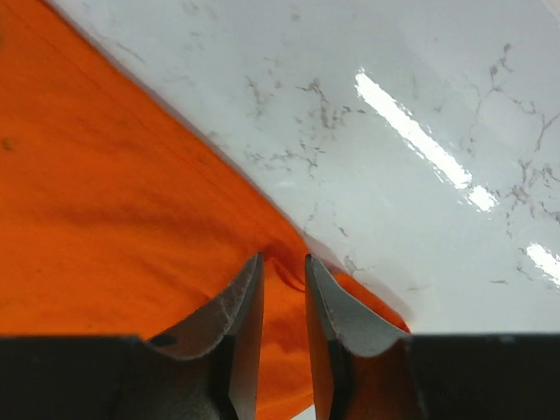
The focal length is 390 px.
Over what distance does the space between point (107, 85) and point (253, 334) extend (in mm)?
142

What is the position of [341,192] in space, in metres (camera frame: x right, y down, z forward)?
(0.032, -0.009, 0.199)

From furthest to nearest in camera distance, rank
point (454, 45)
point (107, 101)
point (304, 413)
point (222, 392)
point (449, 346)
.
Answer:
point (304, 413) > point (107, 101) > point (454, 45) > point (222, 392) > point (449, 346)

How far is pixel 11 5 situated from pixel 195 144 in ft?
0.333

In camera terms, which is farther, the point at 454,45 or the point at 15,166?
the point at 15,166

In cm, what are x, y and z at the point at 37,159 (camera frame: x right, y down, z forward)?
(-12.9, -2.7, 20.7)

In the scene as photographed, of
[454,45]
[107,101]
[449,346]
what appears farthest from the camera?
[107,101]

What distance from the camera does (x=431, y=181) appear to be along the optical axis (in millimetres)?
192

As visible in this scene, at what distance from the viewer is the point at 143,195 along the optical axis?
209 millimetres

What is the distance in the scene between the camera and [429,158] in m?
0.187

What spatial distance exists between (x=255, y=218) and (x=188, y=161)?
0.151 feet

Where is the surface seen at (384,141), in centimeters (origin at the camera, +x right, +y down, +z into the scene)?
(5.1, -3.3, 18.7)

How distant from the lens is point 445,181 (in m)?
0.191

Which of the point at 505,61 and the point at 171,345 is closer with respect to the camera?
the point at 171,345

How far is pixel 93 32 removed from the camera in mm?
180

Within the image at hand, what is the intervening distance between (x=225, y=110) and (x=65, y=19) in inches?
3.28

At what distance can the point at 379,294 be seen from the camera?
8.74 inches

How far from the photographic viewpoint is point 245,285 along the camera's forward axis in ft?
0.367

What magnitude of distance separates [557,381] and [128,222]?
215 millimetres

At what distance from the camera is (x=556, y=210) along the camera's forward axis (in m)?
0.191

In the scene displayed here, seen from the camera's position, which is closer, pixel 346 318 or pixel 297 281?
pixel 346 318

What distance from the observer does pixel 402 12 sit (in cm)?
16.4

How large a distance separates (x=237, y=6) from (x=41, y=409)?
174mm
